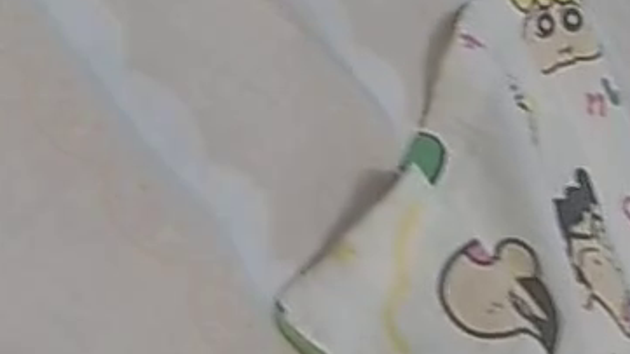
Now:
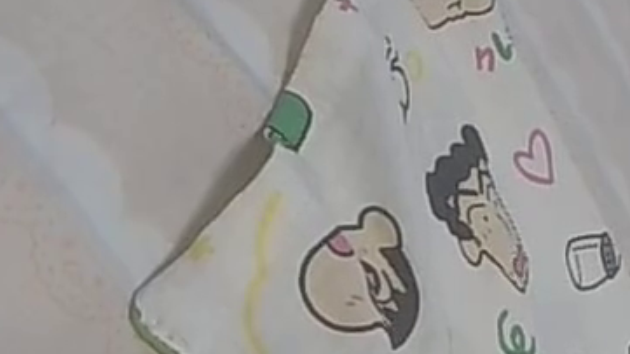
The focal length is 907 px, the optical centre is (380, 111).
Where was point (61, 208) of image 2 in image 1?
[214, 251]
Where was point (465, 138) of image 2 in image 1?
[578, 182]
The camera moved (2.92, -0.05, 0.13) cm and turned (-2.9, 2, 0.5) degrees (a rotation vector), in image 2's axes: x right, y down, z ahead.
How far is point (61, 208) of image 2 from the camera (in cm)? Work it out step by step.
Same point in image 1: (214, 251)
Lens distortion: too large to triangulate
Depth by eye ≈ 20.6 cm
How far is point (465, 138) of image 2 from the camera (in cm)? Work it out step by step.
Same point in image 1: (578, 182)
Lens distortion: small
Corrected for the turn = (578, 182) rotated by (2.9, -2, -0.5) degrees = (545, 134)
Shift in x = 545 - 465 = 80 px
Pixels from centre = 545 - 380 = 165 px
Depth = (focal length * move right - pixels from centre * move ahead) / shift = (907 * 2.92 - 165 * 0.13) / 80 = (2648.44 - 21.45) / 80 = 2626.99 / 80 = 32.8 cm
